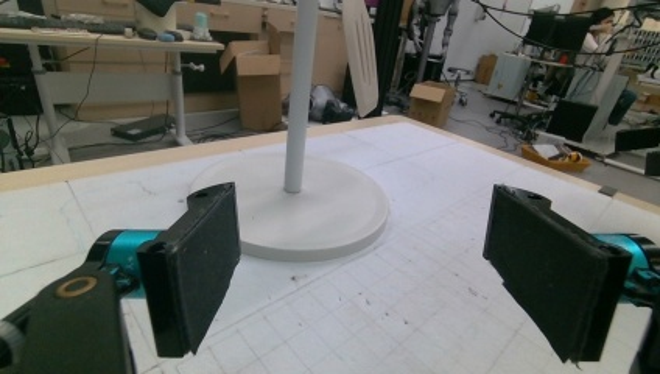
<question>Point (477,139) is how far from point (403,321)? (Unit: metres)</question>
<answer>About 3.01 m apart.</answer>
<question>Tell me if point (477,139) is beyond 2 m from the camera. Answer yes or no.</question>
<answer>yes</answer>
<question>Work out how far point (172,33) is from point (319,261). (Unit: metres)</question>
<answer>I'd say 1.49 m.</answer>
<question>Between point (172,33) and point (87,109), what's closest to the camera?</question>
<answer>Looks like point (172,33).</answer>
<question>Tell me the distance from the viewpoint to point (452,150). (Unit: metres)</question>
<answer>I'd say 0.60 m.</answer>
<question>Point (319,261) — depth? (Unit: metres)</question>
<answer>The depth is 0.29 m.</answer>
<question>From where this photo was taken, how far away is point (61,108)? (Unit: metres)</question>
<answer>That's 2.24 m.</answer>
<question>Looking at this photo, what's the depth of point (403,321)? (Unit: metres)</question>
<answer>The camera is 0.24 m from point (403,321).</answer>
